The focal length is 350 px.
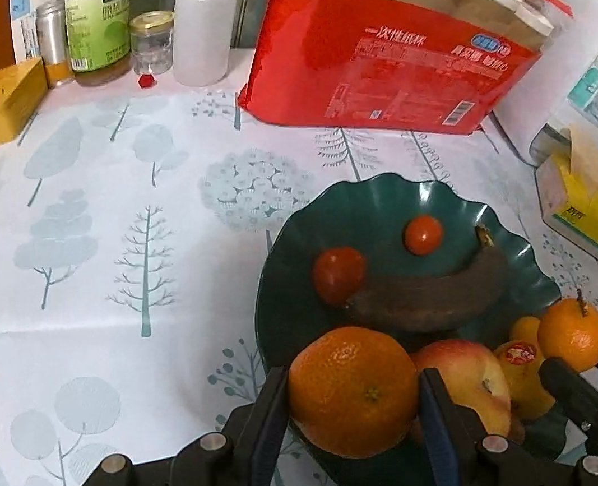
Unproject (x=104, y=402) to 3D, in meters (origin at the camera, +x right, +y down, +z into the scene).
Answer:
(-0.111, 0.081, 0.154)

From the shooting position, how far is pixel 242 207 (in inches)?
9.67

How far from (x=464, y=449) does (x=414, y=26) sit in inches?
10.68

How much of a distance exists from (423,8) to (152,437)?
12.89 inches

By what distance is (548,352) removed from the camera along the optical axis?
127 mm

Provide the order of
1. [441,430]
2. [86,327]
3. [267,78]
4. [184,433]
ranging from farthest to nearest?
[267,78] > [86,327] > [184,433] > [441,430]

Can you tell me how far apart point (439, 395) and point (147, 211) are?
21.8cm

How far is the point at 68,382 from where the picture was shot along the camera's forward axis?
155 mm

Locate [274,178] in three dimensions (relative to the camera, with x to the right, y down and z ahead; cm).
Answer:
(-2.0, -5.1, 26.7)

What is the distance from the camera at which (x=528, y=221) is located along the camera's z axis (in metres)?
0.309

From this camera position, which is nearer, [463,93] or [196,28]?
[196,28]

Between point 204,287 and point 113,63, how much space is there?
0.294 m

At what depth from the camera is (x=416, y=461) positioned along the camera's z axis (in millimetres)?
155

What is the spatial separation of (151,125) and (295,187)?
0.490 feet

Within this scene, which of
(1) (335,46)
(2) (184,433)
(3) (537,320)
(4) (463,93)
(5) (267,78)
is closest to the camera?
(2) (184,433)

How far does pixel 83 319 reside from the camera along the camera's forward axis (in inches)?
7.01

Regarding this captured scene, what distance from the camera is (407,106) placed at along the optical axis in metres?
0.307

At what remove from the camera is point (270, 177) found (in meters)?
0.267

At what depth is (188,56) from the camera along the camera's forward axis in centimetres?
30.4

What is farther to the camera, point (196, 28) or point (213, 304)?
point (196, 28)

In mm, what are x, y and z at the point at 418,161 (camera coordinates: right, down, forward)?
(115, -83, 320)

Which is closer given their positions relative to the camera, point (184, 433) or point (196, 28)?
point (184, 433)

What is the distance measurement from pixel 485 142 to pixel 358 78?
217 mm
